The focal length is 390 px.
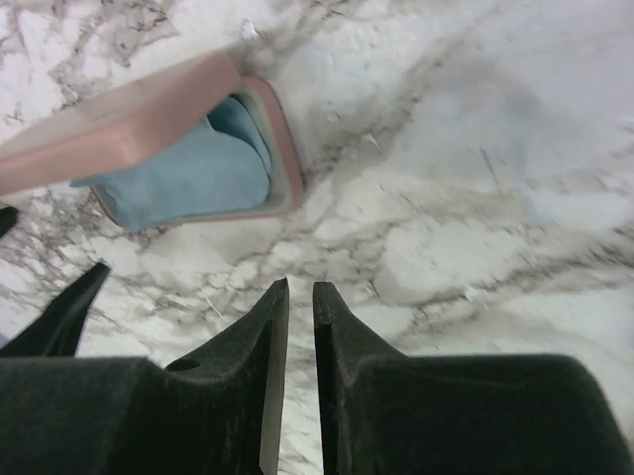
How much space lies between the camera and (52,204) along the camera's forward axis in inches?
13.06

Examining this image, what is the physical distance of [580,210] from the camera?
153 millimetres

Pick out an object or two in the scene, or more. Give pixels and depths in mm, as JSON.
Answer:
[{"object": "cloth", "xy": [188, 173], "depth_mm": 233}, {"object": "case", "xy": [281, 148], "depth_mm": 193}]

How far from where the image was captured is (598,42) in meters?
0.124

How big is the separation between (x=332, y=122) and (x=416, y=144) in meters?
0.040

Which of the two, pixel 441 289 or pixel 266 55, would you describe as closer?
pixel 266 55

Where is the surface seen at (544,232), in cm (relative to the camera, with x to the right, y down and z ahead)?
(9.5, -0.3, 16.3)

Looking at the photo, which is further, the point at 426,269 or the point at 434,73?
the point at 426,269

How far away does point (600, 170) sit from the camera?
143 mm

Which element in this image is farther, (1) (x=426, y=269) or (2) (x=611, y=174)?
(1) (x=426, y=269)

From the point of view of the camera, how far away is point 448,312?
207 millimetres

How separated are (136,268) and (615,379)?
0.330 meters

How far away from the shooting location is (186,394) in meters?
0.043

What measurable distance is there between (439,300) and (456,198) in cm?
6.1

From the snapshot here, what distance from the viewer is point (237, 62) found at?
184 mm

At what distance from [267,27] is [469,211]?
120 millimetres

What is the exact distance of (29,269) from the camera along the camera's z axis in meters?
0.429

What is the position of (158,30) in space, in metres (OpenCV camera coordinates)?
(-0.080, -0.105, 0.194)
